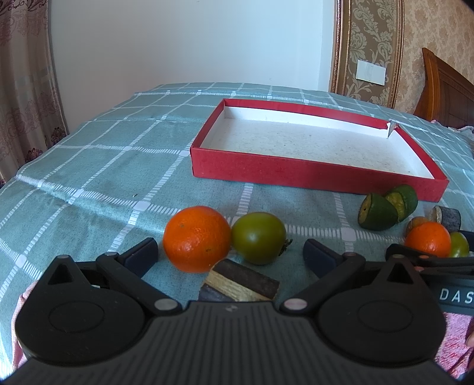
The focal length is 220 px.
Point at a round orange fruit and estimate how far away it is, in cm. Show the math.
Pixel: (196, 237)
Opposite edges: (170, 261), (222, 216)
Apparent size = √((222 - 170)² + (261 - 216)²) = 69 px
Physical size ≈ 4.2 cm
Distance = focal length · physical size / apparent size = 220 · 4.2 / 69 = 13.4 cm
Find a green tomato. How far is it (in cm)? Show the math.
Pixel: (259, 234)
Opposite edges: (240, 218), (278, 255)
Apparent size = √((278 - 240)² + (255 - 218)²) = 53 px
Physical size ≈ 3.4 cm
Distance = focal length · physical size / apparent size = 220 · 3.4 / 53 = 14.1 cm
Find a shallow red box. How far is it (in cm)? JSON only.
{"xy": [264, 142], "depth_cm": 28.6}
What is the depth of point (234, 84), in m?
0.63
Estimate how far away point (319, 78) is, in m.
0.82
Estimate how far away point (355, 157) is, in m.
0.27
